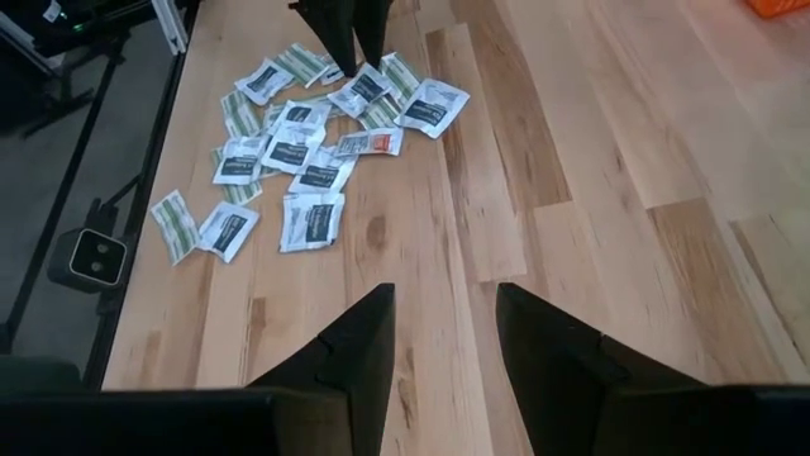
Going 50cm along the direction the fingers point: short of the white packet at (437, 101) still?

no

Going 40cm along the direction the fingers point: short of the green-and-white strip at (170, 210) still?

no

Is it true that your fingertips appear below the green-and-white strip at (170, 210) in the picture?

yes

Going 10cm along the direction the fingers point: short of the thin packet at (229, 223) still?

yes

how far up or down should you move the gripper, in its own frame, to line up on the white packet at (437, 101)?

30mm up

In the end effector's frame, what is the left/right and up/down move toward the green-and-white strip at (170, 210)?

254mm to the left, then 73mm down

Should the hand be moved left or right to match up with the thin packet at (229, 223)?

left

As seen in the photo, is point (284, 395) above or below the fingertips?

below

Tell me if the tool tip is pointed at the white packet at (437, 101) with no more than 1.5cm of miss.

no

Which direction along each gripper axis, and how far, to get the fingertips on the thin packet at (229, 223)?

180mm to the left, then 74mm down, then 258mm forward

